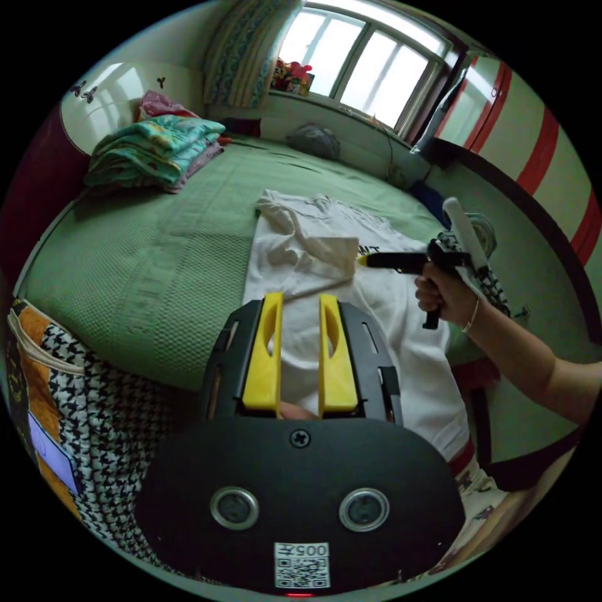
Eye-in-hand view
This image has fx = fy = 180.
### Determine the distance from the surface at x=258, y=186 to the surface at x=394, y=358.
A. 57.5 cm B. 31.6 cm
A

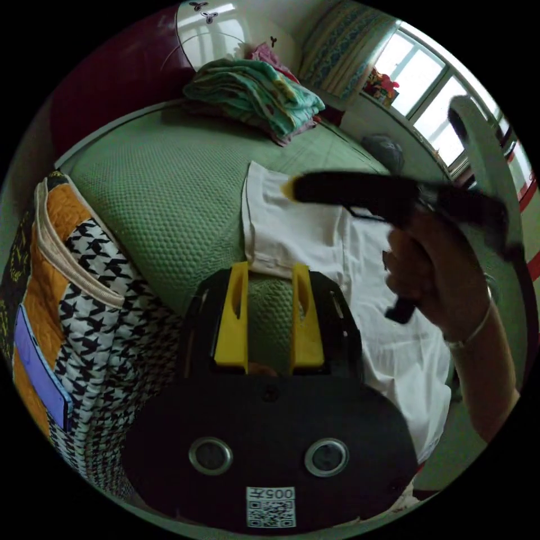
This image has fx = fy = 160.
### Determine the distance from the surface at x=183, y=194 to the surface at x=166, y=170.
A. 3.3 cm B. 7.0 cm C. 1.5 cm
B

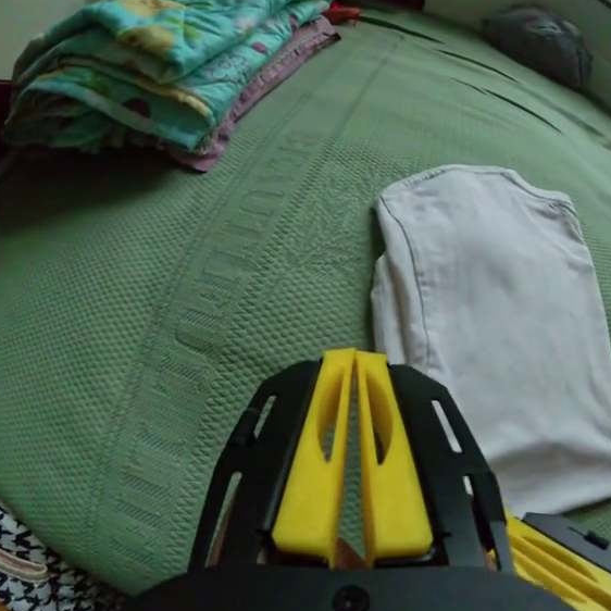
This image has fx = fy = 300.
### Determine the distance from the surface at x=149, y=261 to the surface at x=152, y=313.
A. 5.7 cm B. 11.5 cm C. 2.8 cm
A

